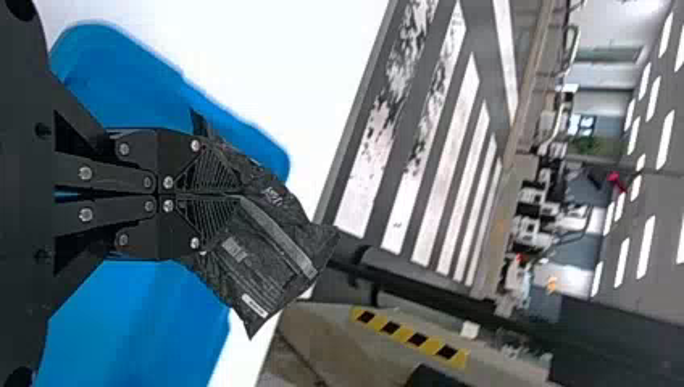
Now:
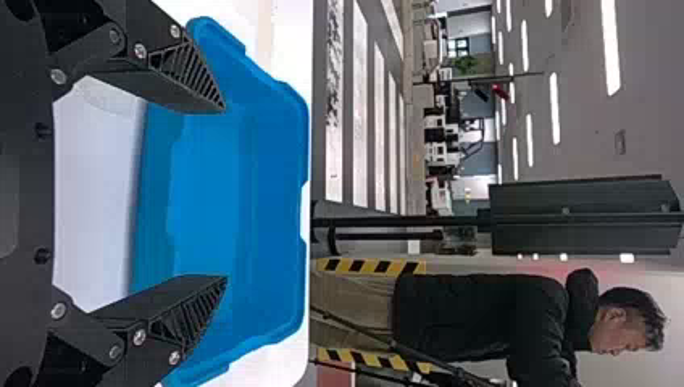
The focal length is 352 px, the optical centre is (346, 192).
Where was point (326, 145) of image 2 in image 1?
[398, 193]
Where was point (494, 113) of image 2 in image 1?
[607, 204]
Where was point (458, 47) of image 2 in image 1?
[582, 125]
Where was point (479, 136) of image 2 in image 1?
[582, 224]
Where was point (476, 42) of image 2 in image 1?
[604, 124]
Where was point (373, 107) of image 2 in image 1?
[464, 165]
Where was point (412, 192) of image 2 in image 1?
[486, 262]
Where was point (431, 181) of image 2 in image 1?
[511, 258]
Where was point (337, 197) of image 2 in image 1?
[395, 248]
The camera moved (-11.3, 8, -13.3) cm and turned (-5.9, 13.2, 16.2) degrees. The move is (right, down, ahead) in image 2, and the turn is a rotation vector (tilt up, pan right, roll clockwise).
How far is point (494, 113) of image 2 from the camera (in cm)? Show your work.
In image 1: (607, 204)
Lens distortion: small
Without the rotation = (607, 204) rotated by (5.9, -13.2, -16.2) degrees = (490, 114)
Parallax in x = 490 - 494 = -4 px, too small to triangulate
Estimated depth ≈ 657.7 cm
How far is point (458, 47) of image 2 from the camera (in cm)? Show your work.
In image 1: (582, 125)
Lens distortion: small
Without the rotation = (582, 125) rotated by (5.9, -13.2, -16.2) degrees = (455, 48)
Parallax in x = 455 - 458 = -3 px, too small to triangulate
Estimated depth ≈ 685.7 cm
